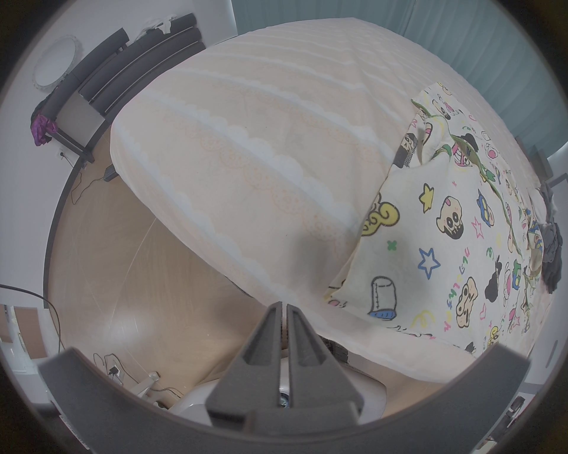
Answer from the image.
Input: Tell me: point 292,99 or point 380,229, which is nearer the camera?
a) point 292,99
b) point 380,229
Output: b)
Input: Range to point 301,245?
a) 0.05 m
b) 0.10 m
Output: b)
Input: Is point 326,307 or point 218,297 the nearer one?
a) point 326,307
b) point 218,297
Output: a)
Input: Tell me how far into the scene point 396,235 sits, measured from the camera.
a) 0.05 m
b) 0.10 m
Output: b)
